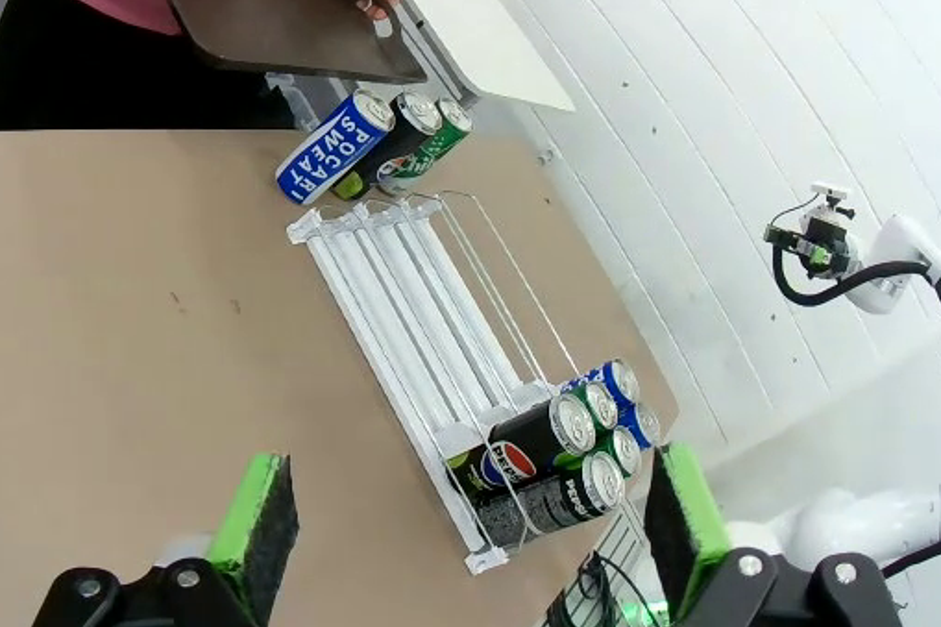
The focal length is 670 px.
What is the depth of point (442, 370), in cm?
68.9
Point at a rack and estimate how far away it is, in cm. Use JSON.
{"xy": [420, 270], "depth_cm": 75.5}
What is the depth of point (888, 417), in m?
1.52
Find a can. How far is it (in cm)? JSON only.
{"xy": [359, 126], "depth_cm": 62.2}
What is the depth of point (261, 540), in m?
0.11
